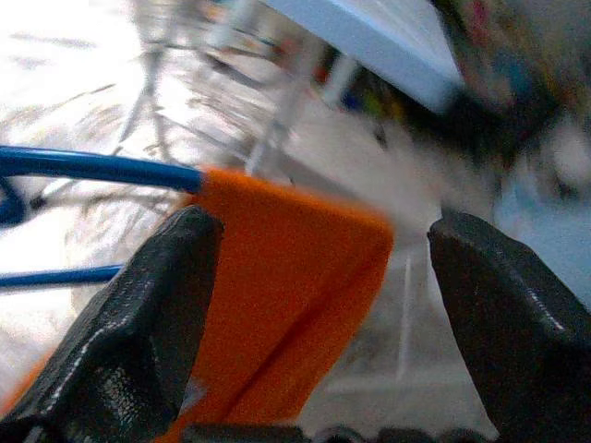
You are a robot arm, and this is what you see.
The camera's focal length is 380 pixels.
- Looking at this photo, what's the depth of point (459, 236)? Roughly is fine. Use a full sentence.
- Point (459, 236) sits 8 cm from the camera.
- What is the true 3D distance from point (530, 378) to point (71, 226)? Roughly is fine. Use a full sentence.
- The direct distance between point (530, 378) and point (71, 226) works out to 103 cm.
- Let me know whether point (453, 239) is farther from the camera than 20 cm. Answer yes or no.
- No.
- Say the depth of point (530, 378). Roughly is fine. Use a full sentence.
- Along the camera's viewing axis, point (530, 378) is 6 cm out.
- Find the real distance, not the image one, between point (385, 34) and point (395, 71). Roughly is fine. Use a full sentence.
- Going straight from point (385, 34) to point (395, 71) covers 4 cm.
- Who's closer to the camera, point (71, 226) or point (385, 34)? Use a full sentence.
- Measured from the camera, the closer of point (71, 226) and point (385, 34) is point (385, 34).
- How far from point (560, 328) is point (459, 236)? Roughly is fine. Use a full sentence.
- The estimated distance from point (560, 328) to point (459, 236) is 3 cm.
- How far does the camera sit from point (395, 71)? Roughly is fine. Use a full sentence.
- Seen from the camera, point (395, 71) lies at a depth of 44 cm.
